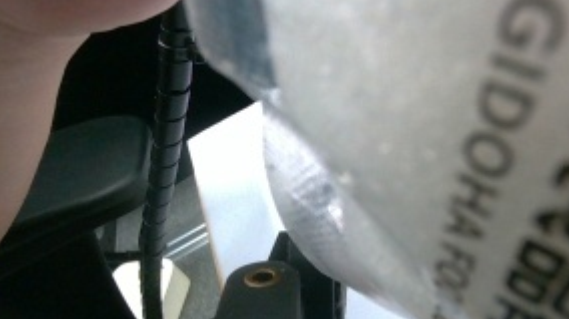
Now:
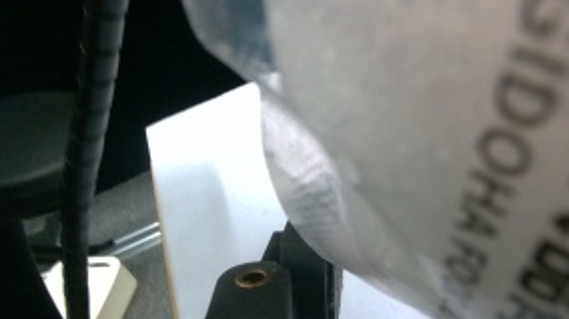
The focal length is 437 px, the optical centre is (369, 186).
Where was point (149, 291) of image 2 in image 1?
[201, 289]
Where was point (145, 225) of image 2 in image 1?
[194, 226]
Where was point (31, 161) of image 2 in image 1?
[100, 179]
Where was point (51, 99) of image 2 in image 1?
[110, 122]
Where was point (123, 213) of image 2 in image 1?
[172, 217]
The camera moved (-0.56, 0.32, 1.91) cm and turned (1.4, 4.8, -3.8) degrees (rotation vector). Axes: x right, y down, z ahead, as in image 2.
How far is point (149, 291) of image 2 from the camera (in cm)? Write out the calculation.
In image 1: (201, 289)
Lens distortion: small
Corrected for the turn = (201, 289) rotated by (-1.4, -4.8, 3.8) degrees = (149, 291)
Disparity in x = 149 - 149 = 0 px, too small to triangulate
Depth by eye ≈ 107.3 cm
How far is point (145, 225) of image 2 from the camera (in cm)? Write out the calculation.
In image 1: (194, 226)
Lens distortion: small
Corrected for the turn = (194, 226) rotated by (-1.4, -4.8, 3.8) degrees = (147, 225)
Disparity in x = 147 - 145 = 2 px, too small to triangulate
Depth by eye ≈ 120.1 cm
